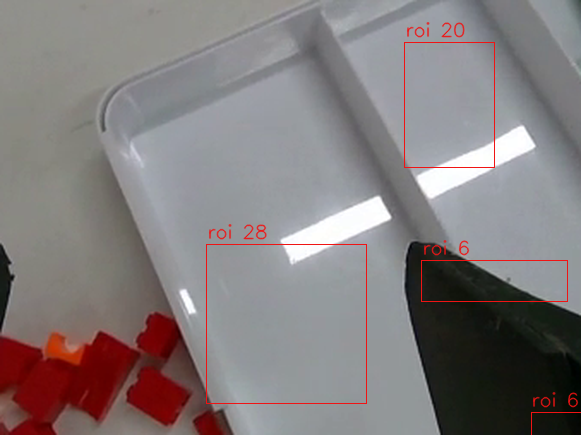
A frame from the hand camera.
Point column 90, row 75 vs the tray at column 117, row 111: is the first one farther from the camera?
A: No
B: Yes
B
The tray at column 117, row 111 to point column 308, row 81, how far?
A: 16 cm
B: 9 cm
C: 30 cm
B
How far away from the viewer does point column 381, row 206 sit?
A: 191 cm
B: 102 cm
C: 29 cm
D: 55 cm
C
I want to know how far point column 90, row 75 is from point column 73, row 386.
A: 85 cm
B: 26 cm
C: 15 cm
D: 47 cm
C
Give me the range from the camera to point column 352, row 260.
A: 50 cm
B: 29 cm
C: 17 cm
B
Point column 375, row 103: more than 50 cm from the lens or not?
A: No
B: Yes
A
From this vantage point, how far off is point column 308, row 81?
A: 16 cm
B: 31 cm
B
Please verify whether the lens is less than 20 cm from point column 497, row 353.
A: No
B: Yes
B
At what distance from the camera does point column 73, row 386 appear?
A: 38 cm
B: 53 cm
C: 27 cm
C
